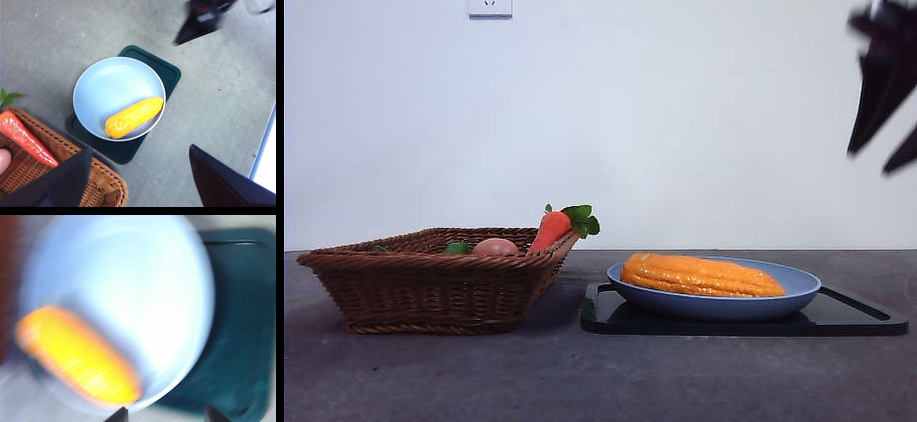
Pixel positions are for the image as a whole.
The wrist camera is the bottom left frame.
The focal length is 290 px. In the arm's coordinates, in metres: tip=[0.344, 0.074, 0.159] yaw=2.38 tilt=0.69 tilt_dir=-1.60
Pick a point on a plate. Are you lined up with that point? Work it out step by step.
Plate: pixel (129, 278)
Where the gripper would land if lowered vertically: (240, 400)
Offset right in the picture ≈ -0.099 m
Offset up in the picture ≈ 0.113 m
Picture right, in the arm's axes = (cos(yaw), sin(yaw)) = (cos(2.38), sin(2.38)) = (-0.724, 0.690)
Picture up, in the arm's axes = (-sin(yaw), cos(yaw)) = (-0.690, -0.724)
Move = offset right × picture right + offset up × picture up = -0.099 × (-0.724, 0.690) + 0.113 × (-0.690, -0.724) = (-0.006, -0.150) m
New position = tip + move = (0.344, 0.074) + (-0.006, -0.150) = (0.338, -0.076) m
Length of the move = √((-0.006)² + (-0.150)²) = 0.150 m
Lined up (within 0.02 m)? 0.150 ≥ 0.02, so no
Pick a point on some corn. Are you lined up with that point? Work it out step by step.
Corn: pixel (78, 357)
Where the gripper would land if lowered vertically: (240, 400)
Offset right in the picture ≈ -0.127 m
Offset up in the picture ≈ 0.034 m
Picture right, in the arm's axes = (cos(yaw), sin(yaw)) = (cos(2.38), sin(2.38)) = (-0.724, 0.690)
Picture up, in the arm's axes = (-sin(yaw), cos(yaw)) = (-0.690, -0.724)
Move = offset right × picture right + offset up × picture up = -0.127 × (-0.724, 0.690) + 0.034 × (-0.690, -0.724) = (0.068, -0.112) m
New position = tip + move = (0.344, 0.074) + (0.068, -0.112) = (0.412, -0.038) m
Length of the move = √(0.068² + (-0.112)²) = 0.131 m
Lined up (within 0.02 m)? 0.131 ≥ 0.02, so no
